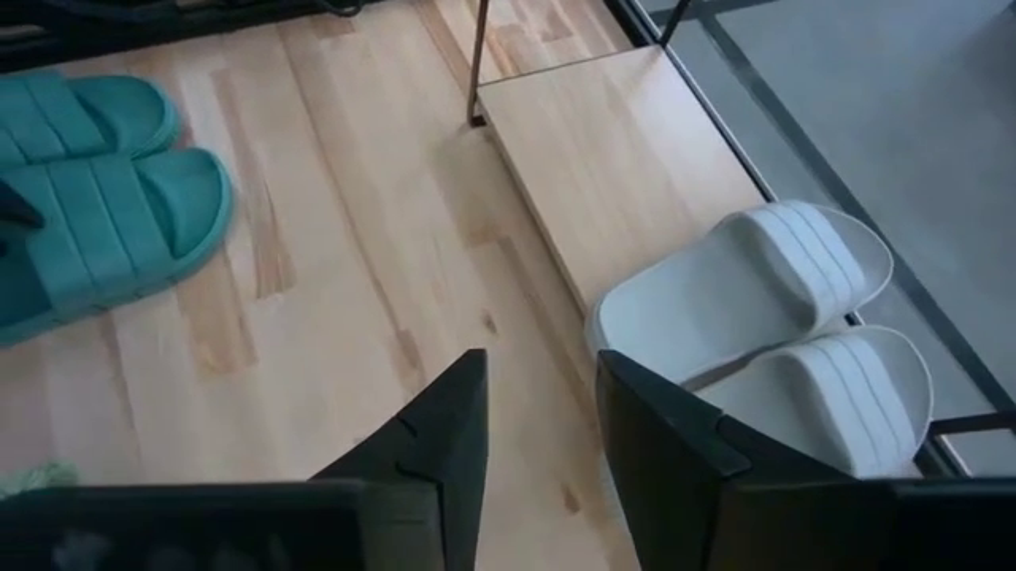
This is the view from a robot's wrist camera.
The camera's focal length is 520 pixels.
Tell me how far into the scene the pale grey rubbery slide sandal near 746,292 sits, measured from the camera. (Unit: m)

Approximately 0.38 metres.

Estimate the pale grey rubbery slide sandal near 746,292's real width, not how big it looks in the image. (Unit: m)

Approximately 0.09 metres.

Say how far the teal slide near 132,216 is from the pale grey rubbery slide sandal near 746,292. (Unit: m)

Approximately 0.44 metres.

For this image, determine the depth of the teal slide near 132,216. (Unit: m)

Approximately 0.36 metres.

